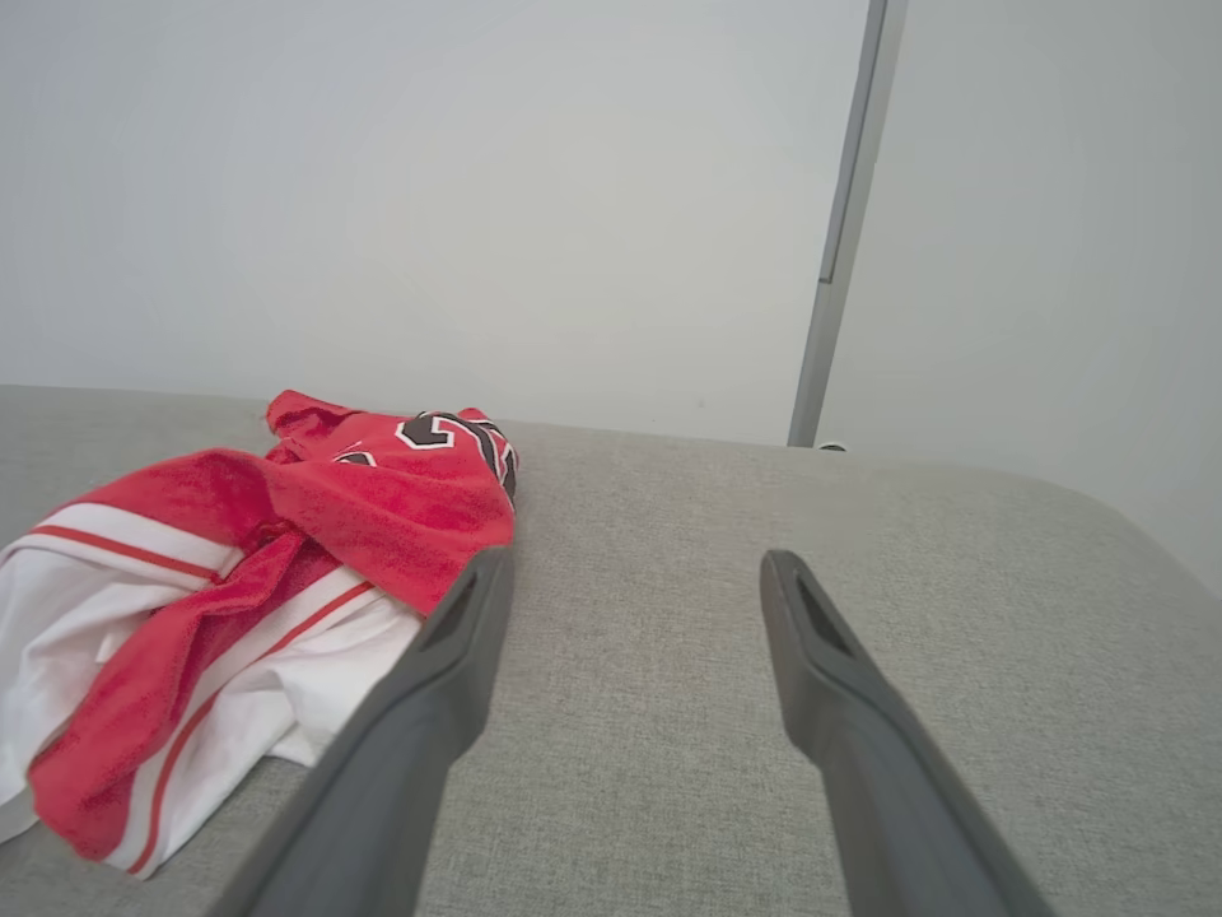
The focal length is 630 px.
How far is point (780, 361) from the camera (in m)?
0.666
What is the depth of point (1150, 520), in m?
0.756
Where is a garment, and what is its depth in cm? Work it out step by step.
Location: (196, 572)
Opposite edges: (84, 494), (261, 757)
Size in pixels = sqrt((261 - 84)^2 + (757 - 494)^2) = 317 px
Physical size: about 10.7 cm
Distance from the camera = focal length * physical size / size in pixels = 630 * 10.7 / 317 = 21.3 cm
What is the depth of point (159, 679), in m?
0.190
